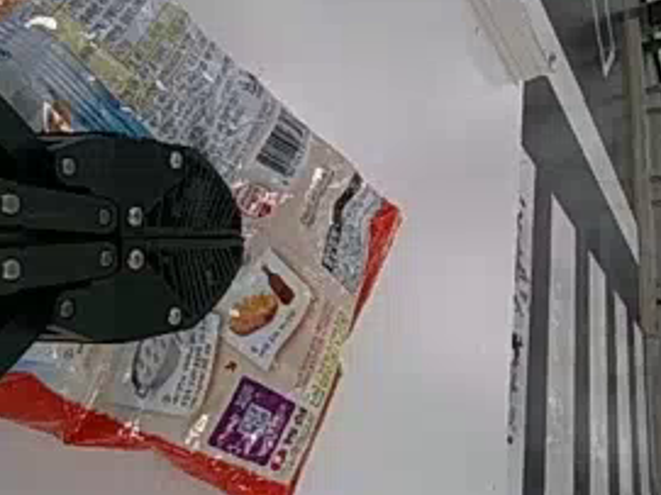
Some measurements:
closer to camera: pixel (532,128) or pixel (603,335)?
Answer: pixel (532,128)
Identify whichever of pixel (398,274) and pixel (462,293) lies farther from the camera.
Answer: pixel (462,293)
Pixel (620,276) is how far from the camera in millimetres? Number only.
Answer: 4838
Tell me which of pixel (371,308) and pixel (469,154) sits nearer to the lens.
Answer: pixel (371,308)
